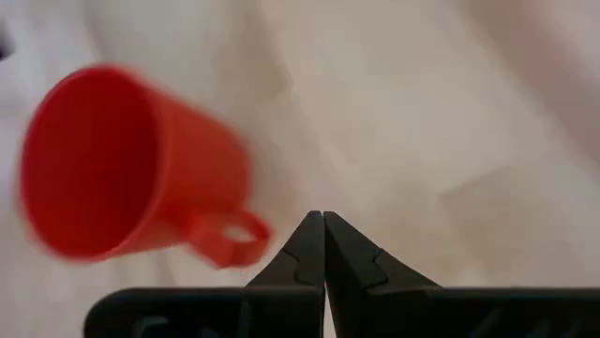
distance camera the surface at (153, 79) About 242 millimetres.
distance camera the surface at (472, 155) About 168 millimetres.
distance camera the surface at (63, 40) About 280 millimetres.
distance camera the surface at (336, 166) About 190 millimetres.
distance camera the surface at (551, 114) About 159 millimetres.
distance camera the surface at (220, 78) About 223 millimetres.
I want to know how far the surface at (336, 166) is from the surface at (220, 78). About 108 millimetres.
